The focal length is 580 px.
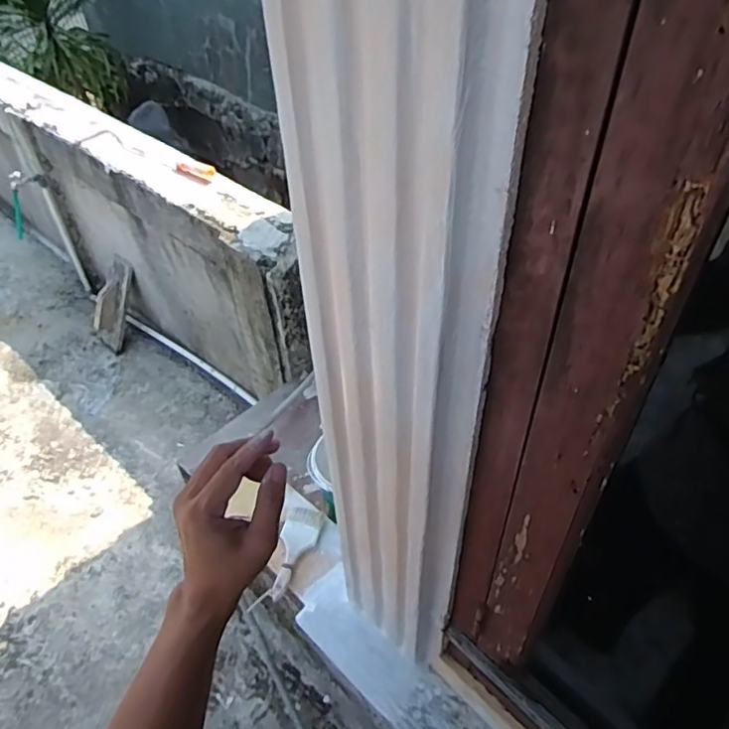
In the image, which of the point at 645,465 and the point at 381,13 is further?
the point at 645,465

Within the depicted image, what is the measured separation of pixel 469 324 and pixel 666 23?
0.766 ft

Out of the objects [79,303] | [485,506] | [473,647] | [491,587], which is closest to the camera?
[485,506]

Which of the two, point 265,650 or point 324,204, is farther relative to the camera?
point 265,650

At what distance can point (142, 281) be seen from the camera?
7.347 feet

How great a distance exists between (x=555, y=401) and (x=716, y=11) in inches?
10.64

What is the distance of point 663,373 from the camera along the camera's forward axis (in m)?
0.864

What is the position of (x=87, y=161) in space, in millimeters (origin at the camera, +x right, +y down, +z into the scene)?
(-905, -664, 1905)

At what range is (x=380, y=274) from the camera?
47.4 cm

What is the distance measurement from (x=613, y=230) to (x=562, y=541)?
323 millimetres

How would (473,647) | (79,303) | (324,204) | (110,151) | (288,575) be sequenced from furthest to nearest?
(79,303) → (110,151) → (288,575) → (473,647) → (324,204)

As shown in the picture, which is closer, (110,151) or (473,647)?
(473,647)

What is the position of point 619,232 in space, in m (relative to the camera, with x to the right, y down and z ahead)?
(0.149, -0.077, 0.341)

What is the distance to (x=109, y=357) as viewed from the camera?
2.381m

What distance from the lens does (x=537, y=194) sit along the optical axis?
369 mm

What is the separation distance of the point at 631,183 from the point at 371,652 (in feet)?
2.984

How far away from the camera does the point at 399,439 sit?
23.44 inches

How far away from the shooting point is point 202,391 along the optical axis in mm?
2197

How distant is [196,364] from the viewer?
226.7 cm

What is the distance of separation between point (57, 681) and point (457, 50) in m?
1.820

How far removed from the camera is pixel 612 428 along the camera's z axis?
16.72 inches

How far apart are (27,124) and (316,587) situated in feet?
6.641

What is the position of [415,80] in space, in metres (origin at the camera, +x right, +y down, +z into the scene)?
(0.031, -0.172, 0.353)
